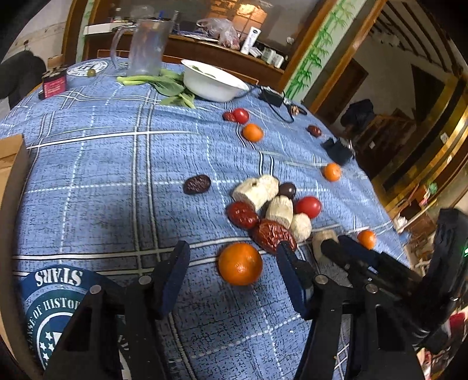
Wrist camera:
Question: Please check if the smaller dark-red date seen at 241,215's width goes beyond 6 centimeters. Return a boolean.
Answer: false

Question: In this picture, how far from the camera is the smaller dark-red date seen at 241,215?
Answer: 15.9 centimeters

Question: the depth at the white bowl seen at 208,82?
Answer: 26.6 centimeters

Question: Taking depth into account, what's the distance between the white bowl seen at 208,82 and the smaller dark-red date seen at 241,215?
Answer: 24.6 centimeters

